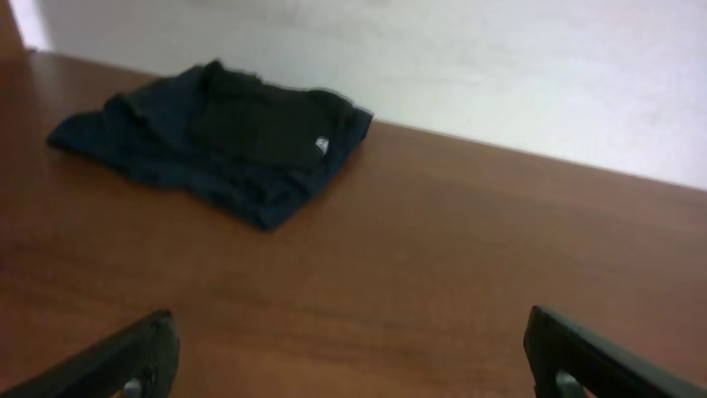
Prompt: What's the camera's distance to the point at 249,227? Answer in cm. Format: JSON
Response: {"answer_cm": 33.6}

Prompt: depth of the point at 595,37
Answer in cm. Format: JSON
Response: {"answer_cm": 48.5}

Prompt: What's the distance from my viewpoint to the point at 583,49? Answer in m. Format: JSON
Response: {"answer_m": 0.496}

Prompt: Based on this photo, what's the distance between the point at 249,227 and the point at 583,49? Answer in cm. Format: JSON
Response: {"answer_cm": 50.7}

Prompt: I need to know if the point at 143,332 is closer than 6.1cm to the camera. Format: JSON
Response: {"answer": false}

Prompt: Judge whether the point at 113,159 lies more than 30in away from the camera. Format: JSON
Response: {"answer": false}

